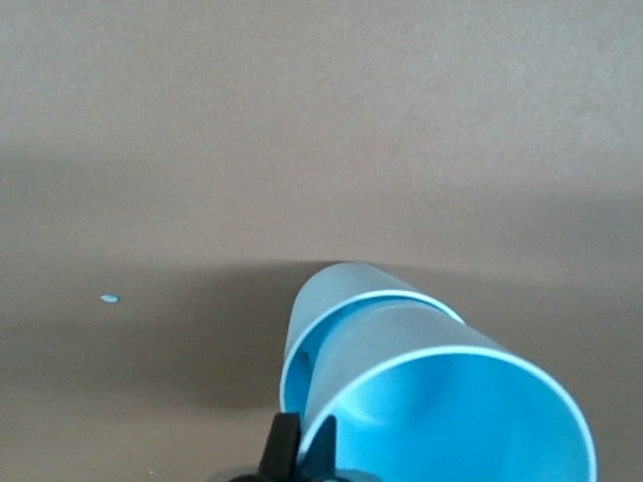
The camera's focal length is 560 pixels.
- Let me know the depth of the spot at <342, 289>. No need to be exact.
- 22 cm
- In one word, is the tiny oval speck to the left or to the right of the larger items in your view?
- Left
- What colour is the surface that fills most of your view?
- The surface is a greyish brown.
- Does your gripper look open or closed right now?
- Closed, or nearly so
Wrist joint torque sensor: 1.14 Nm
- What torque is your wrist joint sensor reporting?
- 1.14 Nm
- Estimate the distance between the camera and pixel <149, 320>. No need to be exact.
- 27 cm
